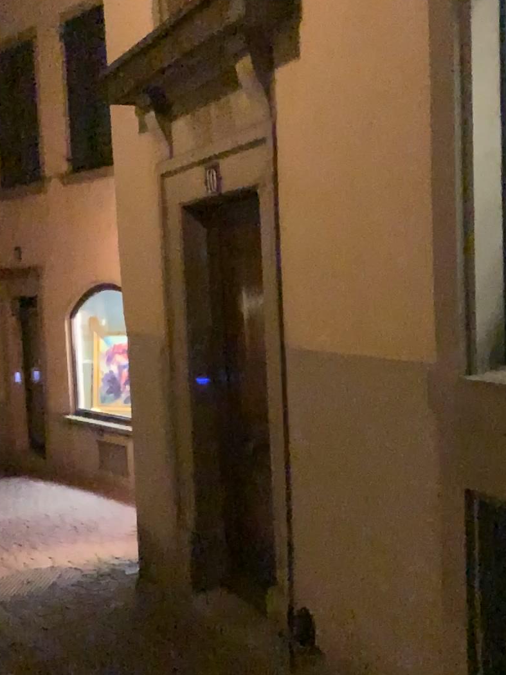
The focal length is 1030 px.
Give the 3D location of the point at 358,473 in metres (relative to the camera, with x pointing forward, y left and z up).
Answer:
(4.09, -0.42, -0.55)

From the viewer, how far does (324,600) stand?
4495 millimetres

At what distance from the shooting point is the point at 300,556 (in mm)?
4716

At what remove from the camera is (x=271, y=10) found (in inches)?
169

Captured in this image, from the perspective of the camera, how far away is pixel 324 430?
435cm

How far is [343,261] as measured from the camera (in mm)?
4080

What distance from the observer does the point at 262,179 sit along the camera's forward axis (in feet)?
15.6

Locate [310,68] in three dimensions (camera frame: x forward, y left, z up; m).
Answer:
(4.23, -0.23, 1.10)

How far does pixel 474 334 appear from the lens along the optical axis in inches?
131

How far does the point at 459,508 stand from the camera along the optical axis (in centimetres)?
339

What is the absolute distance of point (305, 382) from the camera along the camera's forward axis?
4510 mm

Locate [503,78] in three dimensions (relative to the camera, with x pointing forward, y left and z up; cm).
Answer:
(331, -81, 84)
